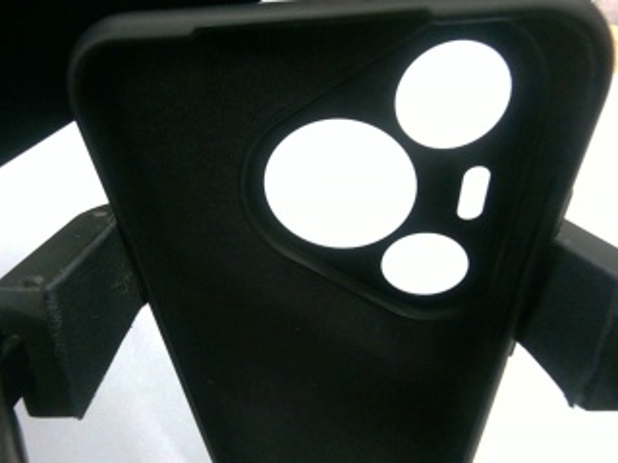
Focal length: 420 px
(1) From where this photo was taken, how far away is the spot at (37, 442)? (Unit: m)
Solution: 0.210
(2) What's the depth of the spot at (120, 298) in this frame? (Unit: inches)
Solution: 3.2
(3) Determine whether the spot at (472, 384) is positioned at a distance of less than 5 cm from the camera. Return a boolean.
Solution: false
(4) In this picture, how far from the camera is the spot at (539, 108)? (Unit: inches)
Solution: 2.5
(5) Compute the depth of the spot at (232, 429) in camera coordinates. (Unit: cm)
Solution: 10.5
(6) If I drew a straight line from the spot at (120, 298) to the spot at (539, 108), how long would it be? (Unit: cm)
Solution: 7.9
